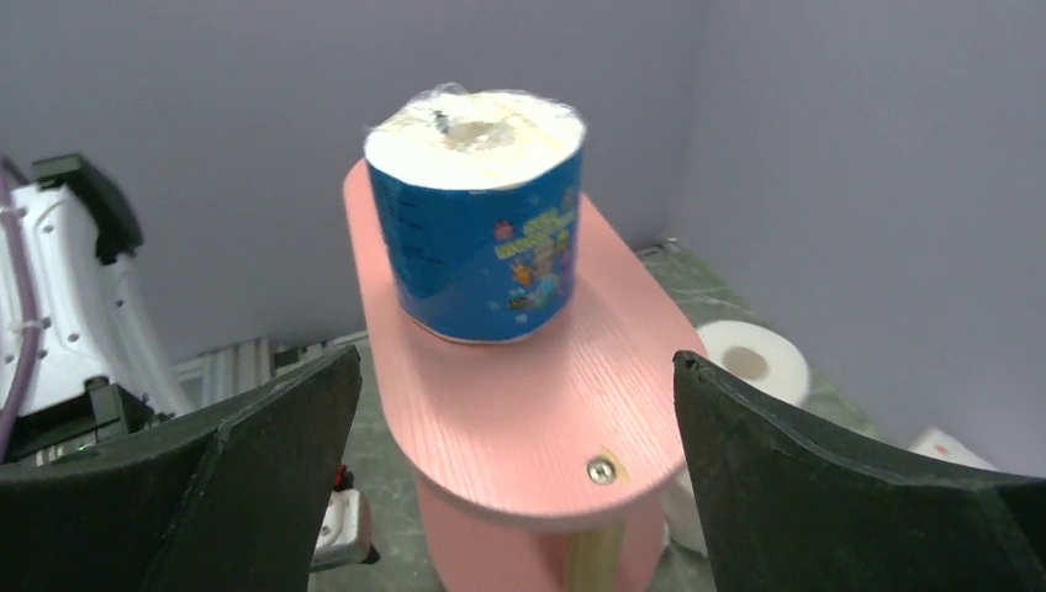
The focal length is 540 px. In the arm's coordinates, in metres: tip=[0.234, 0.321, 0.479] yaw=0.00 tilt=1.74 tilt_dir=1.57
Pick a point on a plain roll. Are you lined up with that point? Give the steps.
Plain roll: at (750, 350)
Spot straight below the gripper: (525, 542)
Offset right in the picture ~ 0.197 m
Offset up in the picture ~ 0.240 m
Picture right, in the arm's axes = (cos(yaw), sin(yaw)) = (cos(0.00), sin(0.00)) = (1.000, 0.000)
Picture up, in the arm's axes = (-sin(yaw), cos(yaw)) = (0.000, 1.000)
Move = offset right * picture right + offset up * picture up = 0.197 * (1.000, 0.000) + 0.240 * (0.000, 1.000) = (0.197, 0.240) m
New position = tip + move = (0.234, 0.321) + (0.197, 0.240) = (0.431, 0.561) m
Length of the move = sqrt(0.197**2 + 0.240**2) = 0.310 m
Lined up (within 0.02 m)? 0.310 >= 0.02, so no
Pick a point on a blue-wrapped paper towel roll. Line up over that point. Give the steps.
Blue-wrapped paper towel roll: at (474, 154)
Spot straight below the gripper: (525, 542)
Offset right in the picture ~ -0.023 m
Offset up in the picture ~ 0.135 m
Picture right, in the arm's axes = (cos(yaw), sin(yaw)) = (cos(0.00), sin(0.00)) = (1.000, 0.000)
Picture up, in the arm's axes = (-sin(yaw), cos(yaw)) = (0.000, 1.000)
Move = offset right * picture right + offset up * picture up = -0.023 * (1.000, 0.000) + 0.135 * (0.000, 1.000) = (-0.023, 0.135) m
New position = tip + move = (0.234, 0.321) + (-0.023, 0.135) = (0.211, 0.456) m
Length of the move = sqrt((-0.023)**2 + 0.135**2) = 0.137 m
Lined up before the move (within 0.02 m)? 0.137 >= 0.02, so no
